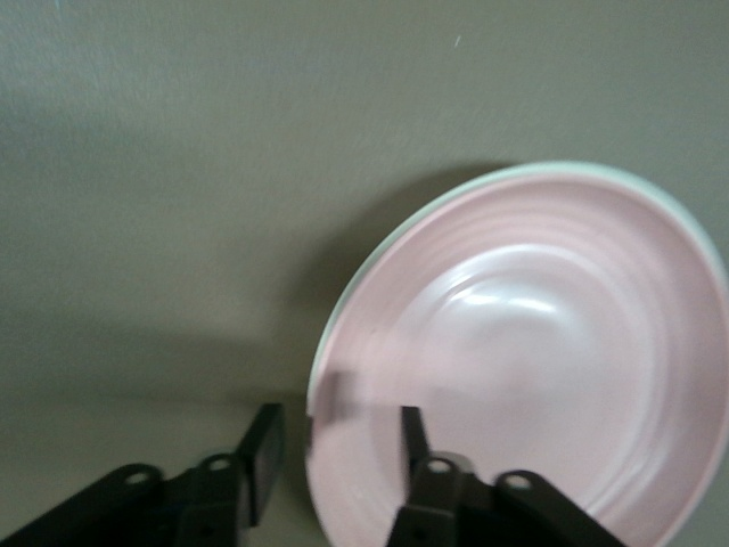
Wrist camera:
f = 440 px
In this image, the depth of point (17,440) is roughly 17.3 cm.
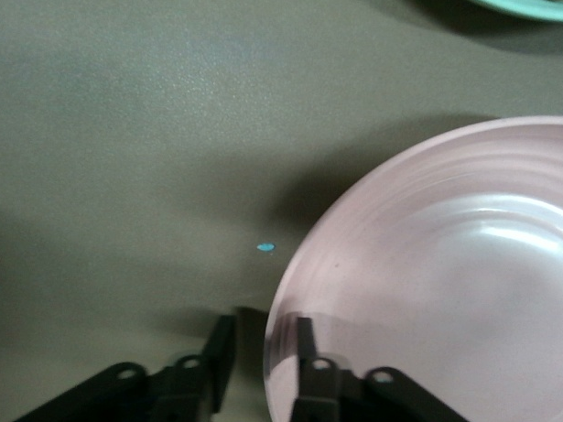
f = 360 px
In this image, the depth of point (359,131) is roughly 15.0 cm.
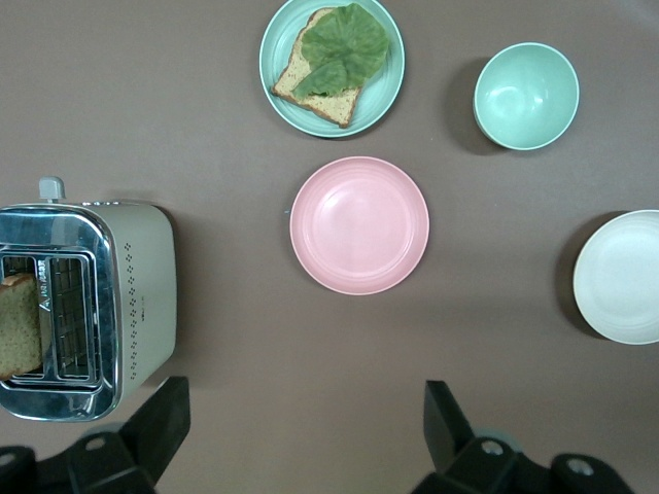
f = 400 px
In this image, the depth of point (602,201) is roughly 57.7 cm.
